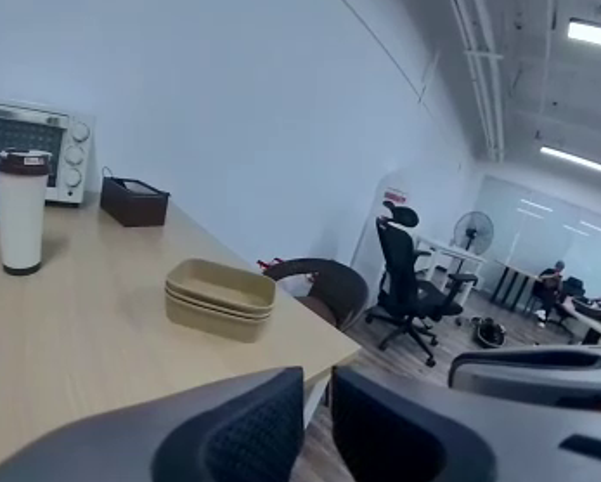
Depth-wise, how much farther is the point at (387, 151) than the point at (312, 222) in meters? Return JSON.
Answer:
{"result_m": 0.32}
distance camera the point at (539, 286)
Measure in meters. Return JSON.
Answer:
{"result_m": 3.14}
What's the distance to the point at (357, 179) from the camera position in meters? Return JSON.
Answer:
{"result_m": 1.91}
How long would a straight line from the point at (298, 222) to the point at (312, 222) be in meters? Return JSON.
Answer:
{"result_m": 0.13}
Estimate the distance that separates the point at (361, 332) and the point at (387, 151). Measure in meters. Return JSON.
Answer:
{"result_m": 1.50}
If you measured from the camera, would the point at (439, 170) or the point at (361, 332) be closer? Return JSON.
Answer:
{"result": "point at (361, 332)"}
Measure the straight-line distance from the point at (439, 170) to the point at (357, 179). Measure in meters. Return JSON.
Answer:
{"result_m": 1.76}
